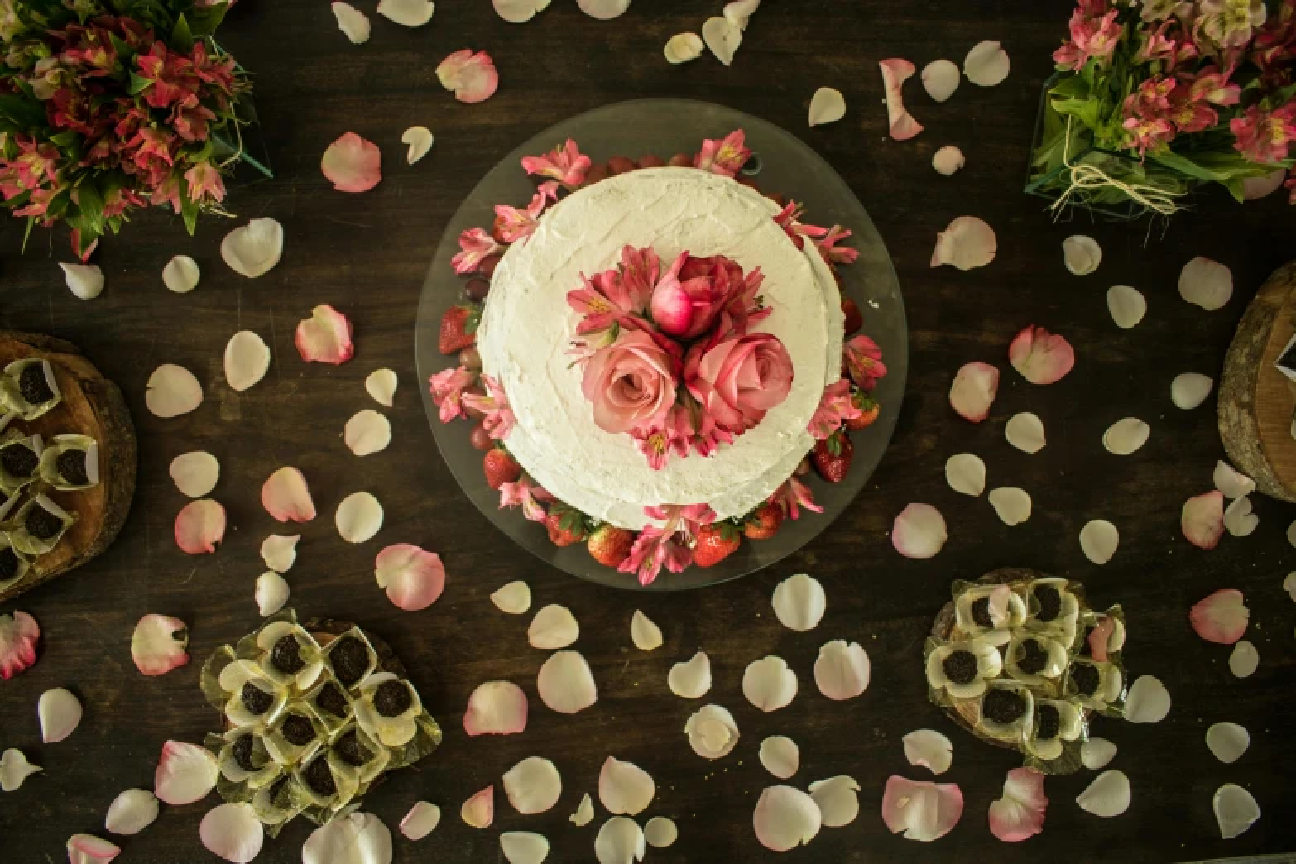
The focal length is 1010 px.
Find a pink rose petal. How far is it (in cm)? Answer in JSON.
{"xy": [921, 808], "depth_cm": 74.3}
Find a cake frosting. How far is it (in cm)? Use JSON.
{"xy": [550, 333], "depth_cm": 54.8}
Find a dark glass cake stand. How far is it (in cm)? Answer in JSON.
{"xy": [773, 176], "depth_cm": 70.1}
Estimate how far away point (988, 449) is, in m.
0.757
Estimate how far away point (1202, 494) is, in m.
0.758
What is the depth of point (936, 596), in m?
0.754
